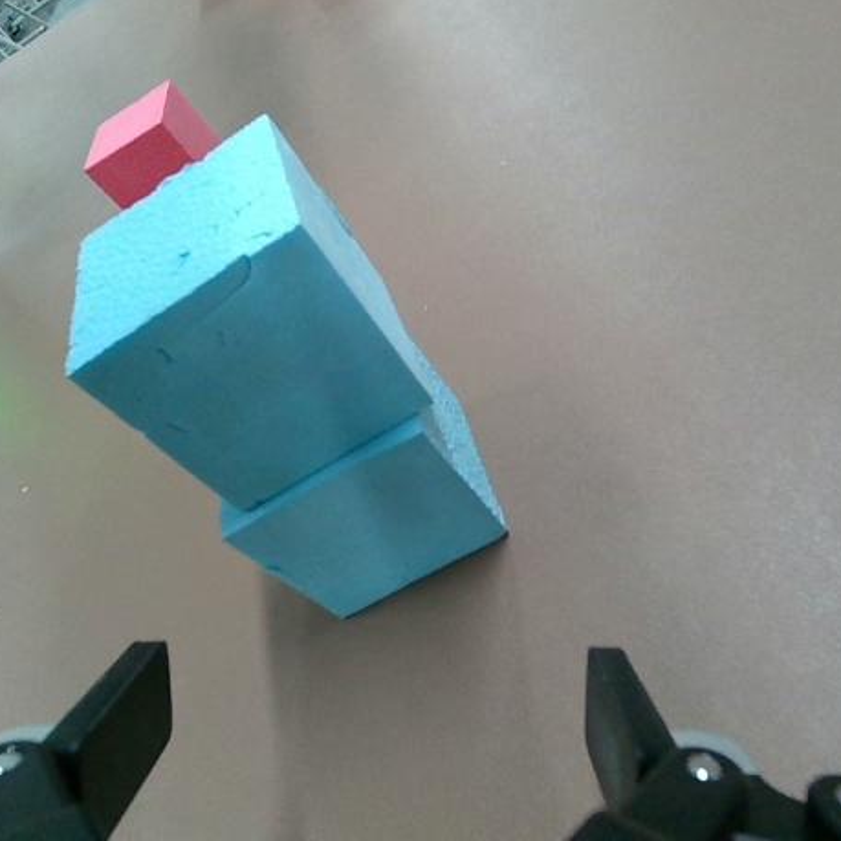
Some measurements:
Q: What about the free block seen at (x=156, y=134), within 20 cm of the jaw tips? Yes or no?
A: no
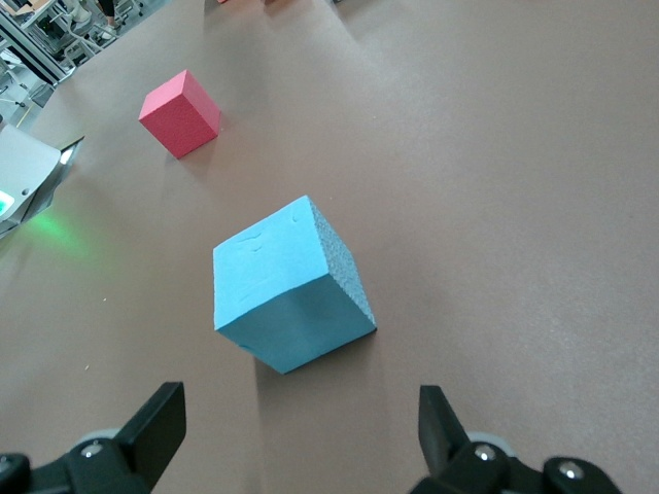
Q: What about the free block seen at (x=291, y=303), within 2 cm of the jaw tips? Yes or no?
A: no
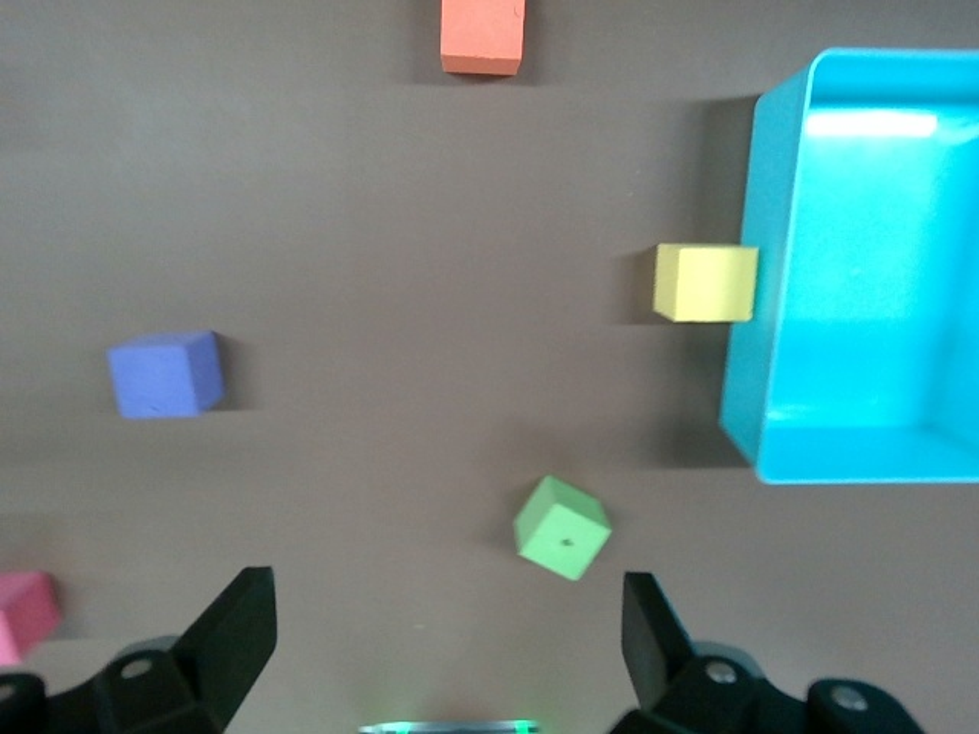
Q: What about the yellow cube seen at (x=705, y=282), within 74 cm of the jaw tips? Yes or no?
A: yes
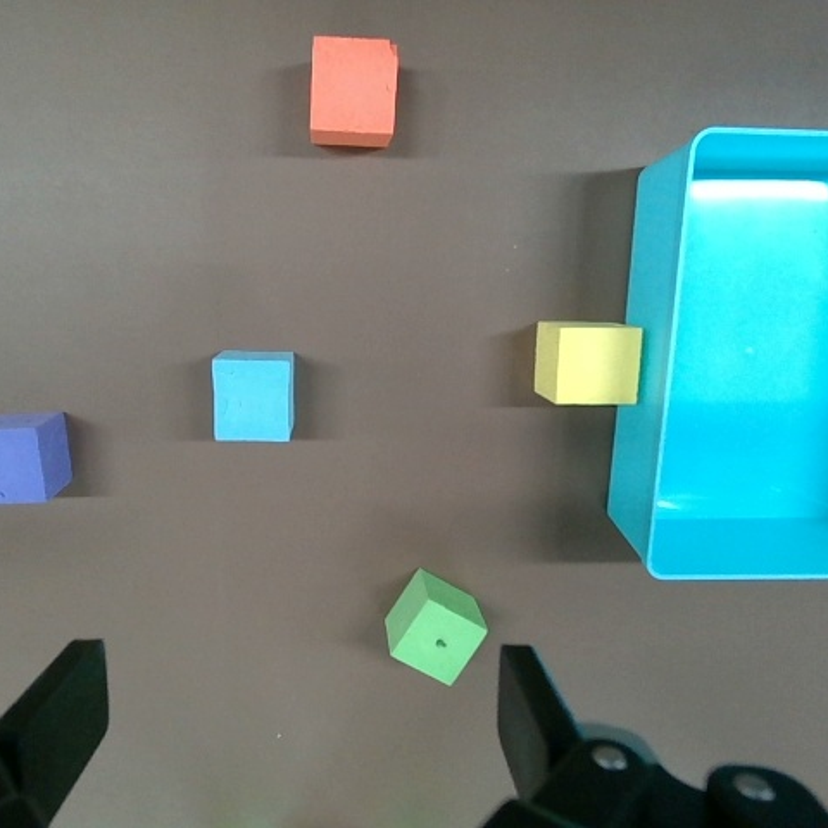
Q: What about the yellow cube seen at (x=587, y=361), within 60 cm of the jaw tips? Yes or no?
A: yes
